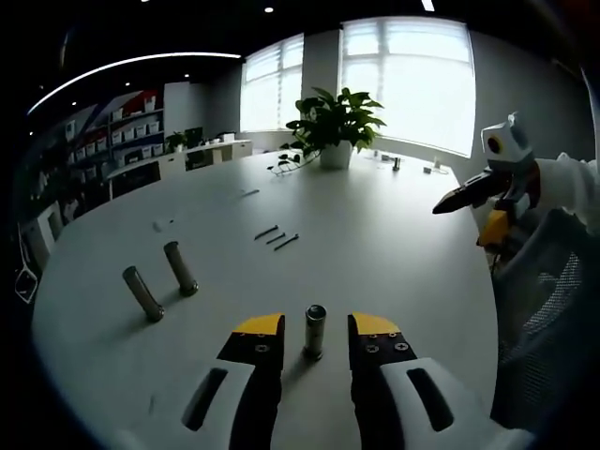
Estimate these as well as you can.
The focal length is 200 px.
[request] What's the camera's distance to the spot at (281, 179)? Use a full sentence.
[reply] The distance between the camera and the spot at (281, 179) comes out to 64.2 centimetres.
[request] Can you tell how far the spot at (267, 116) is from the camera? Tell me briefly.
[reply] The depth of the spot at (267, 116) is 327.9 centimetres.
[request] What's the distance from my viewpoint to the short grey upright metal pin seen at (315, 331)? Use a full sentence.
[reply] The scene depth at the short grey upright metal pin seen at (315, 331) is 12.4 centimetres.
